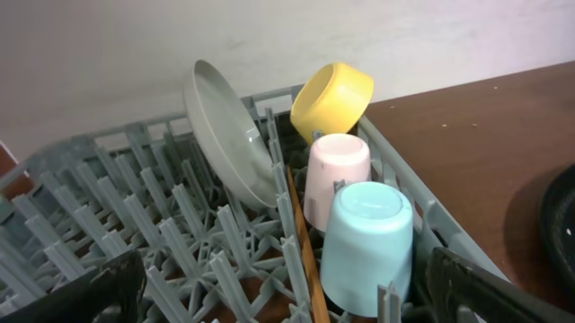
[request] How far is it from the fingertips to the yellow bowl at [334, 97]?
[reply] 0.266 meters
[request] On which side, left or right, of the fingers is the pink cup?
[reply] right
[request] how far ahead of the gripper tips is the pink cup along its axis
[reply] 0.168 meters
